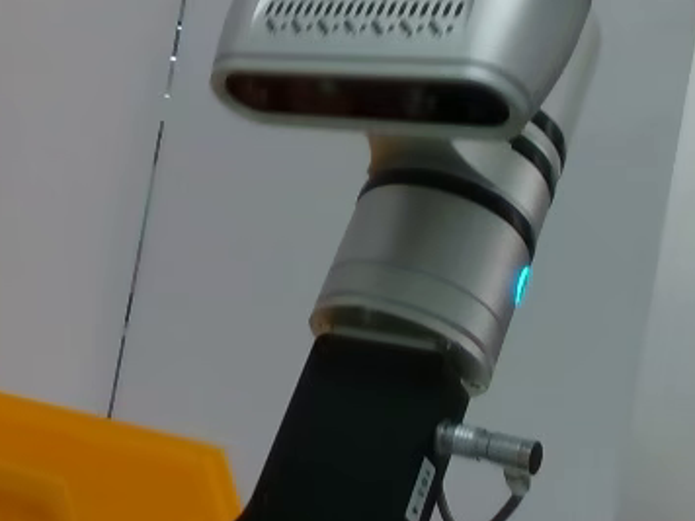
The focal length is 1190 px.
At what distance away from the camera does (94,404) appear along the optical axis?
37.10 inches

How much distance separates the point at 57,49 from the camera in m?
0.80

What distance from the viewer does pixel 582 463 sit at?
886mm

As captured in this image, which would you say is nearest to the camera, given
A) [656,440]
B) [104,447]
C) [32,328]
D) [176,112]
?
[104,447]

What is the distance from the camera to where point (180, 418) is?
3.125ft

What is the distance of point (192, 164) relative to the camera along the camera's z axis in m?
0.96

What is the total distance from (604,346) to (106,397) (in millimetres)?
393

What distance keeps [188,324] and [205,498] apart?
0.39 metres

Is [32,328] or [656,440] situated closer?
[32,328]

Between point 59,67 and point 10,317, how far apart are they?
0.17 m

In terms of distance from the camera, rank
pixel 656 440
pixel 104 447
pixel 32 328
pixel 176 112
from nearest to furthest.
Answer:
pixel 104 447, pixel 32 328, pixel 176 112, pixel 656 440

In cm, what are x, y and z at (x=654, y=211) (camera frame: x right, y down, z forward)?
(22.5, -3.6, 88.3)

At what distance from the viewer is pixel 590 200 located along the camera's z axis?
0.89 m

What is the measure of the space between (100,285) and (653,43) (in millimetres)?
455

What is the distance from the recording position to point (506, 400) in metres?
0.90

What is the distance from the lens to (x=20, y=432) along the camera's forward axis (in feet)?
2.04

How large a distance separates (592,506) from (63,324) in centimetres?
41.0

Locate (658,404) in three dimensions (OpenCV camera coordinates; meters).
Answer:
(0.627, 0.291, 2.445)

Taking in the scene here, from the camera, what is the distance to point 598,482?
0.88m

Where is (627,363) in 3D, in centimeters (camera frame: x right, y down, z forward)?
(20.4, 7.6, 88.3)

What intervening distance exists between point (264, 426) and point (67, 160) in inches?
10.28
